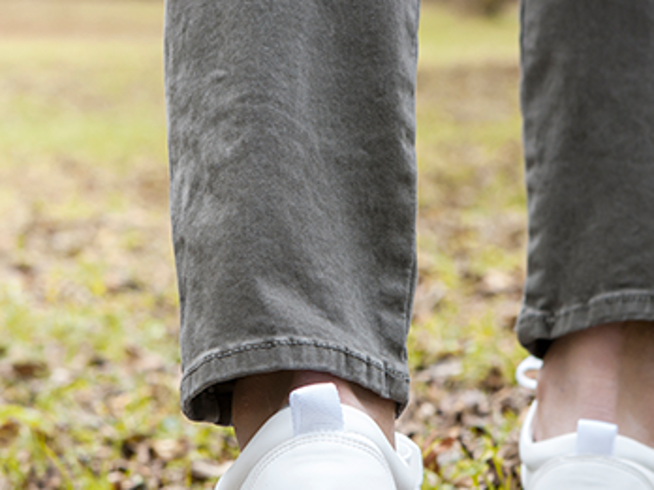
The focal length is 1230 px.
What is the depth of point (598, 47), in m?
0.63
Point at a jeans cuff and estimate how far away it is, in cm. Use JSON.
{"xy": [277, 359], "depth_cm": 48.7}
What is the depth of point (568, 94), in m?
0.64
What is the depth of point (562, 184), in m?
0.65
